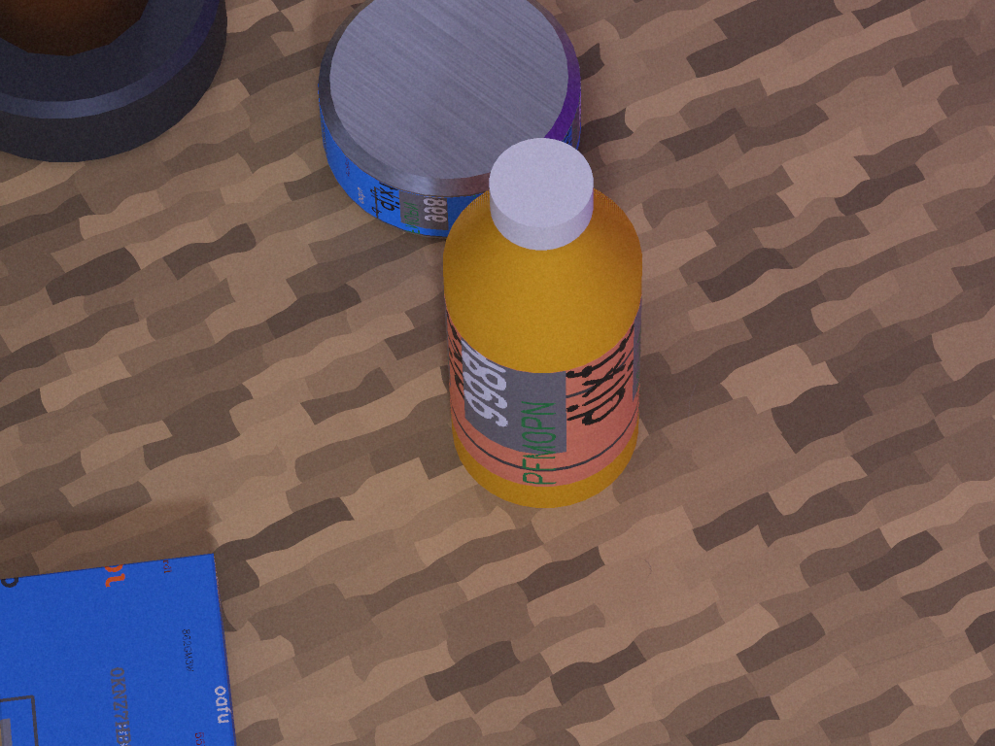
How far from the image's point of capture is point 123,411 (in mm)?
1402

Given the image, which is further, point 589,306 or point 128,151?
point 128,151

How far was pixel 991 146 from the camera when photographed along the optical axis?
1.444 meters

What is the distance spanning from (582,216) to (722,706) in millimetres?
176

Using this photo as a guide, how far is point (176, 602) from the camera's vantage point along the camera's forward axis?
4.386 ft

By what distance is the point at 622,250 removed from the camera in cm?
129.5

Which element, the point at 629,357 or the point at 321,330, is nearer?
the point at 629,357

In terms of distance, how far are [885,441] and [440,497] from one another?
14.2cm

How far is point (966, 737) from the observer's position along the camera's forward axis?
4.406 ft

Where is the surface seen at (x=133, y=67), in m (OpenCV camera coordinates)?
(-0.118, -0.099, 1.422)

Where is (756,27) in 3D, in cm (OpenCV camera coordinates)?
(8.6, -11.5, 146.7)

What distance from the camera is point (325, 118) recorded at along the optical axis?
141.6cm

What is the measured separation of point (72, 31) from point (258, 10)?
0.084 m

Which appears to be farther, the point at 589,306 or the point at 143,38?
the point at 143,38

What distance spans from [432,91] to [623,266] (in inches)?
5.79

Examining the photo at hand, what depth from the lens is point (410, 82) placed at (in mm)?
1418

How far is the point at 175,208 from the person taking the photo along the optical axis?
4.717 feet
